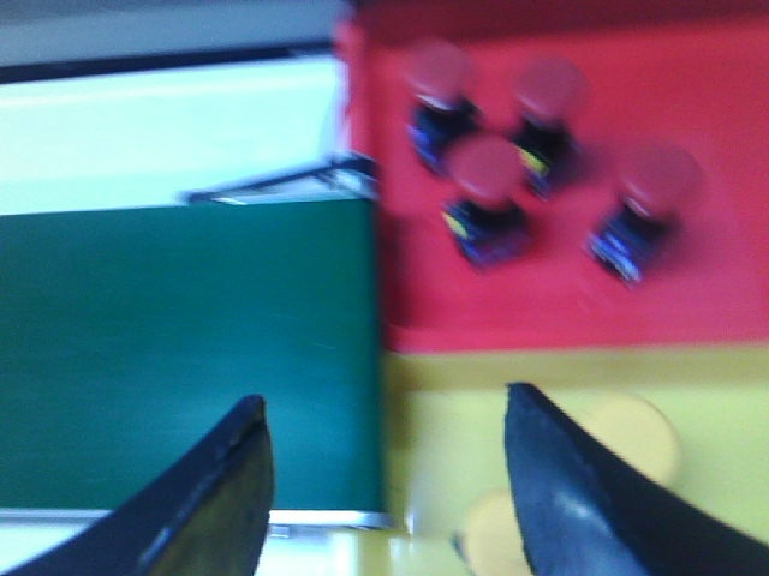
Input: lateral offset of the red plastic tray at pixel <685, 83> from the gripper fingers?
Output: right by 20.2 cm
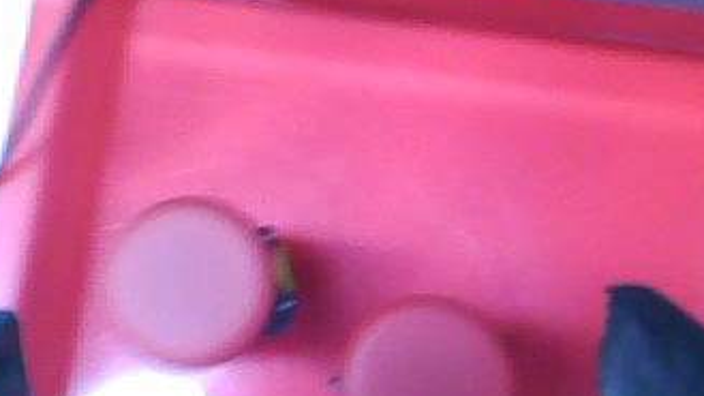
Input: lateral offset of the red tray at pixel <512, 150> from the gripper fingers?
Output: right by 5.8 cm
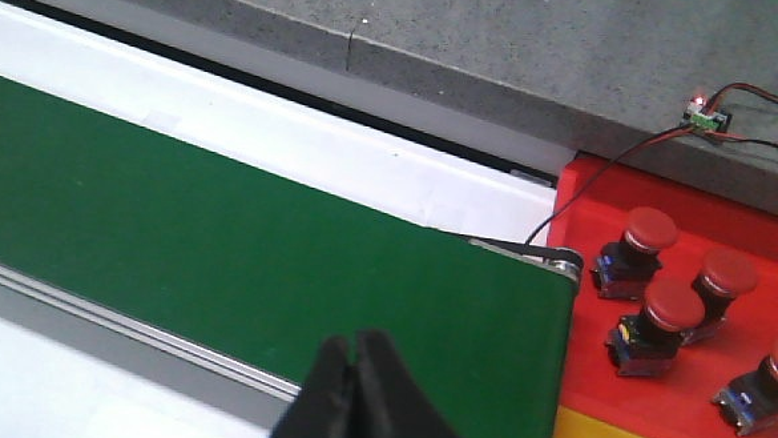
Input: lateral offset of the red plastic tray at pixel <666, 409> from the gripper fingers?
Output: right by 21.9 cm
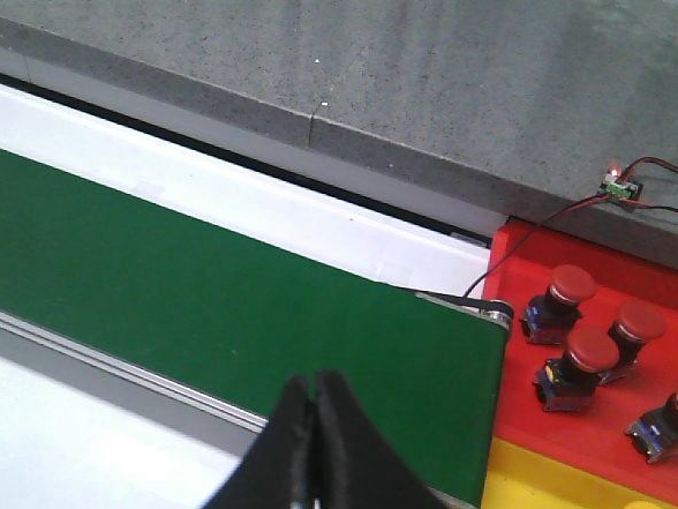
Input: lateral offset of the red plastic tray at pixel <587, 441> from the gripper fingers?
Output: right by 22.1 cm
